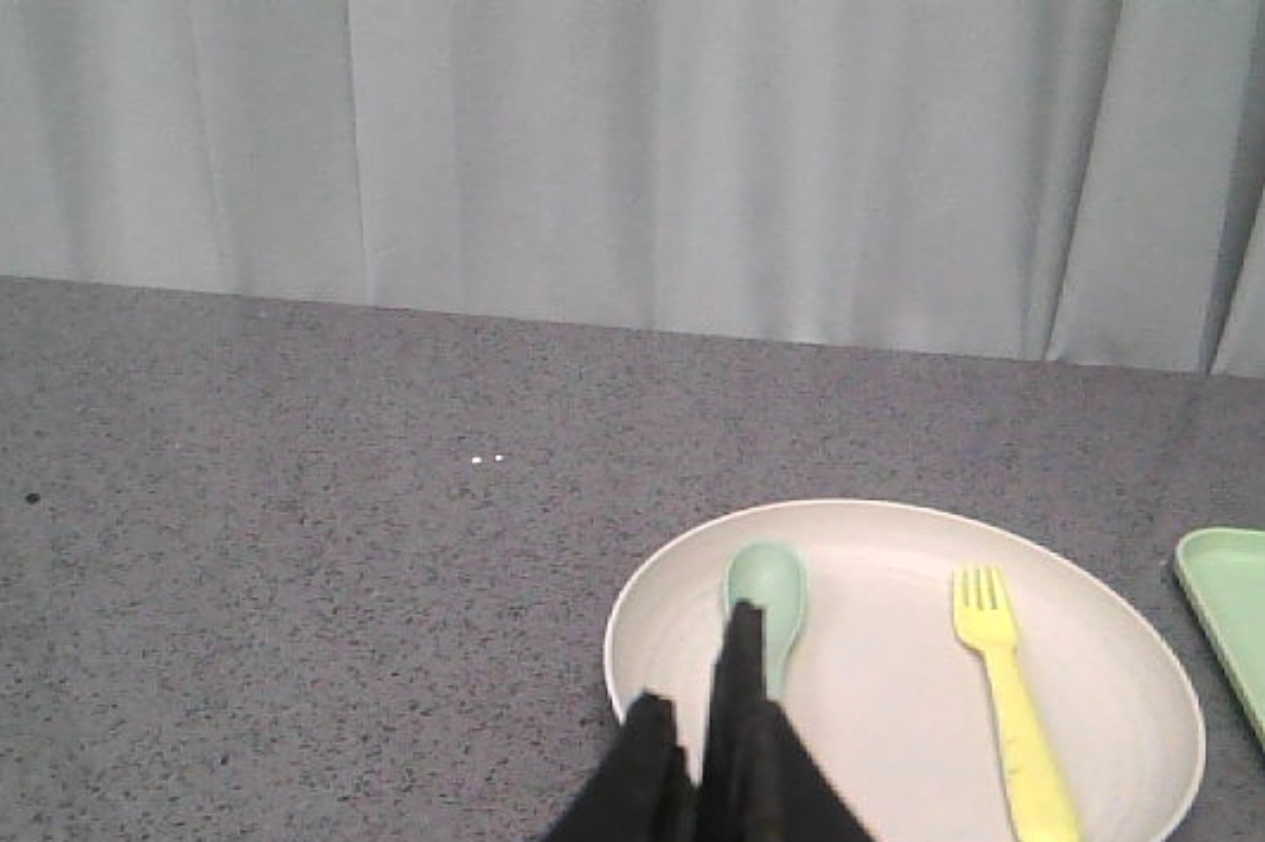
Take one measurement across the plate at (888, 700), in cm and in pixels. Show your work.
Actual size ≈ 22.5 cm
Opposite edges: (658, 550), (1176, 824)
Size in pixels = √((1176 − 658)² + (824 − 550)²) = 586 px
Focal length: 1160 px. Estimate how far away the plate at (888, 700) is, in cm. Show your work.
Distance from the camera = focal length × actual size / size in pixels = 1160 × 22.5 / 586 = 44.5 cm
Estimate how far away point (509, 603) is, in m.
0.510
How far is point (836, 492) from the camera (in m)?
0.611
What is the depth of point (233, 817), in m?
0.400
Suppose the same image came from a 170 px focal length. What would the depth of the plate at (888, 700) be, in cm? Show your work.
Distance from the camera = focal length × actual size / size in pixels = 170 × 22.5 / 586 = 6.5 cm
